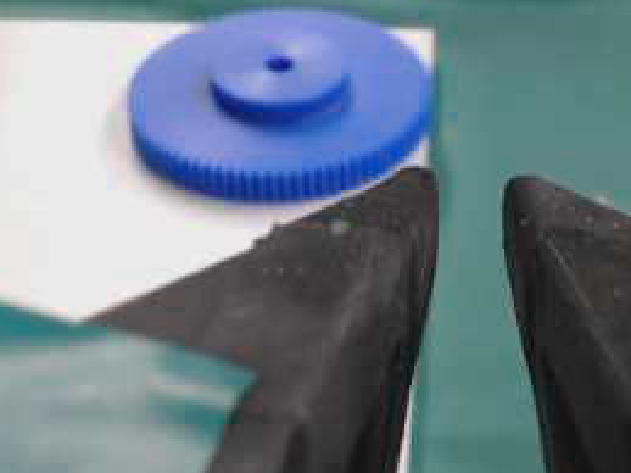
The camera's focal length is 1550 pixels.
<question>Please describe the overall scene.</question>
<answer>A blue toothed wheel with a raised central hub rests on a white, flat surface beside a green background. Two dark, tapered gripper fingers extend into the foreground, and a pale teal, slightly shiny material appears at the lower left.</answer>
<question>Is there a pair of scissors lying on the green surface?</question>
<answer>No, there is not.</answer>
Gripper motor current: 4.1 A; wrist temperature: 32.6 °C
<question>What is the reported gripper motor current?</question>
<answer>4.1 A.</answer>
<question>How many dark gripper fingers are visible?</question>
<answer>Two.</answer>
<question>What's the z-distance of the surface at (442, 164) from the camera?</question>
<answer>roughly 60 cm</answer>
